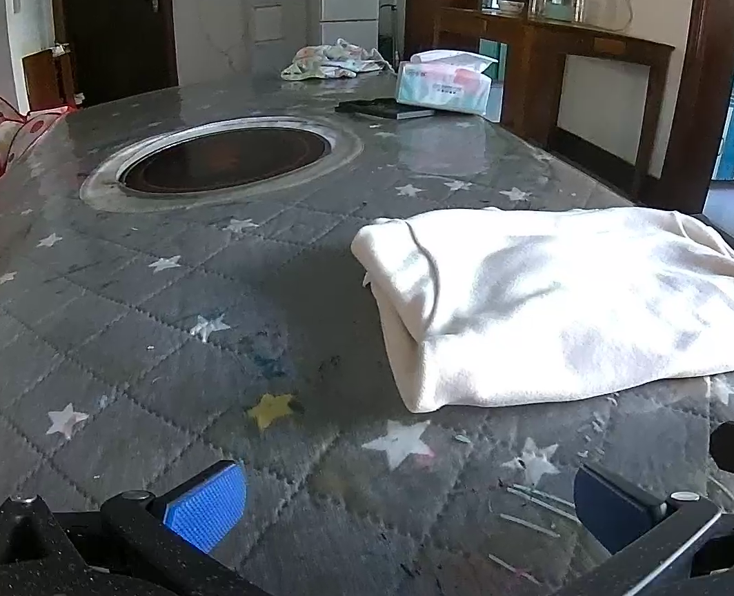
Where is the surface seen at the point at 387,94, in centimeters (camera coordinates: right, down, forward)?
(2.8, -32.5, 77.3)

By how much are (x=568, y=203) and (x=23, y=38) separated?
407.0cm

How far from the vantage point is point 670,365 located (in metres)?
0.217

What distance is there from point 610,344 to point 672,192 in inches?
87.78

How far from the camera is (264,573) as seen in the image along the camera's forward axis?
0.155m

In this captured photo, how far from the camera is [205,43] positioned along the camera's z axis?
12.700 ft

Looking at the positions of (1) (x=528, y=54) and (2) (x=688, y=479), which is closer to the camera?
(2) (x=688, y=479)

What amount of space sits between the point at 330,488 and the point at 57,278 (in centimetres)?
27.4

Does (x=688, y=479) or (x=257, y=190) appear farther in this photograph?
(x=257, y=190)

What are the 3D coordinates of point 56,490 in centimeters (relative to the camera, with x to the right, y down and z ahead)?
(-13.6, 7.8, 17.9)

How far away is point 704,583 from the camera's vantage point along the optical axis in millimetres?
51

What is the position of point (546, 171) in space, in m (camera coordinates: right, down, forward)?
(0.175, -0.129, 0.477)

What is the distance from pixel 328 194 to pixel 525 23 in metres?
1.566

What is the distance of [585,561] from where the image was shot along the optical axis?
152mm

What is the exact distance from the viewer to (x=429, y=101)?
64.4 centimetres

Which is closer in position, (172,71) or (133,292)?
(133,292)

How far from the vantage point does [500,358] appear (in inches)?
8.14

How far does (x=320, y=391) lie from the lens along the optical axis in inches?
9.04

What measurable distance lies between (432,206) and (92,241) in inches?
10.97

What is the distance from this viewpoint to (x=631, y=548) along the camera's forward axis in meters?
0.068

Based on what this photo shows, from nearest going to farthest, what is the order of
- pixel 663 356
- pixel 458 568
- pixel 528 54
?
pixel 458 568
pixel 663 356
pixel 528 54

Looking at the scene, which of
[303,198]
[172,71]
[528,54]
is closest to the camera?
[303,198]

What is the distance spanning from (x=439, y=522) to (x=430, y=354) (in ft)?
0.211
